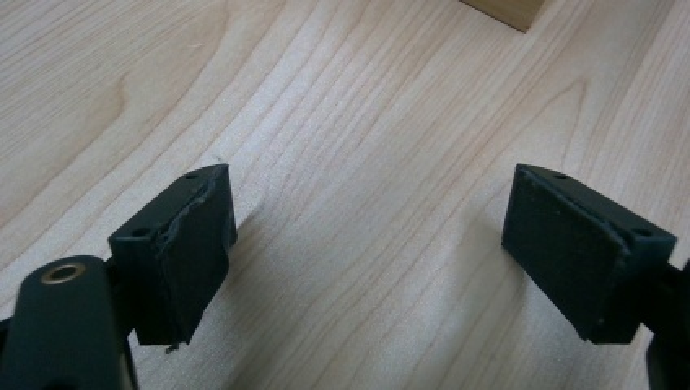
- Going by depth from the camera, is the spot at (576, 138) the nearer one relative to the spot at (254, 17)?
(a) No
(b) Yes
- b
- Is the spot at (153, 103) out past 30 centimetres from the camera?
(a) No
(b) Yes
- a
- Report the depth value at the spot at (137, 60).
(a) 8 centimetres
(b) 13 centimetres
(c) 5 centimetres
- b
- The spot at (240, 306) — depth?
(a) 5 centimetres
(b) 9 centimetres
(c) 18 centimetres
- b
